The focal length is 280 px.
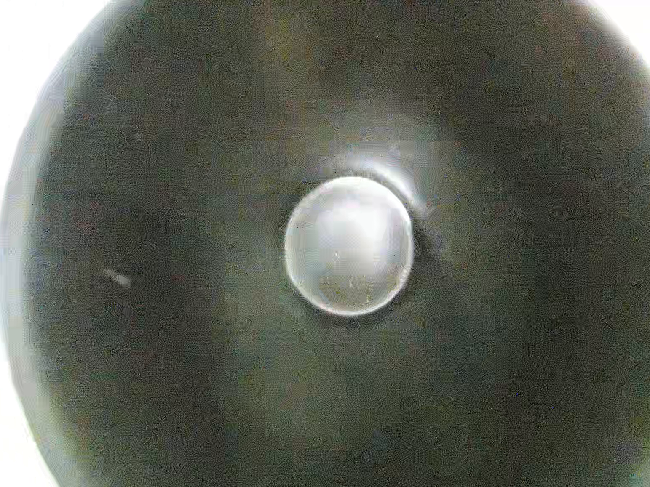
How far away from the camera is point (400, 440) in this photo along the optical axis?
0.306 ft

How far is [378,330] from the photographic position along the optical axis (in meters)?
0.13

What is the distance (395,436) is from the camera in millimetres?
95

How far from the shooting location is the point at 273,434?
3.23 inches

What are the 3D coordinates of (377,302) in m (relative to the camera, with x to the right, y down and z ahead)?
(0.026, 0.027, 0.136)

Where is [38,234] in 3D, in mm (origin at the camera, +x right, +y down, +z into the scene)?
(-55, -2, 58)

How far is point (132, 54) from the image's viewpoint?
61mm

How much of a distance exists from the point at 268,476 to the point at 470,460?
0.06 metres

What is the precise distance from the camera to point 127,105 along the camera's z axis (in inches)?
2.51

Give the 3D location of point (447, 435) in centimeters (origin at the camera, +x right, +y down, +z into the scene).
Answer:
(3.9, 5.7, 8.9)

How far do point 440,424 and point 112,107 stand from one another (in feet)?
0.40

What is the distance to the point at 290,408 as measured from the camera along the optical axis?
102 millimetres

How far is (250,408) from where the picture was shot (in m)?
0.10

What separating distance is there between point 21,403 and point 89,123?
0.172ft

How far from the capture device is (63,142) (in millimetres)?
60
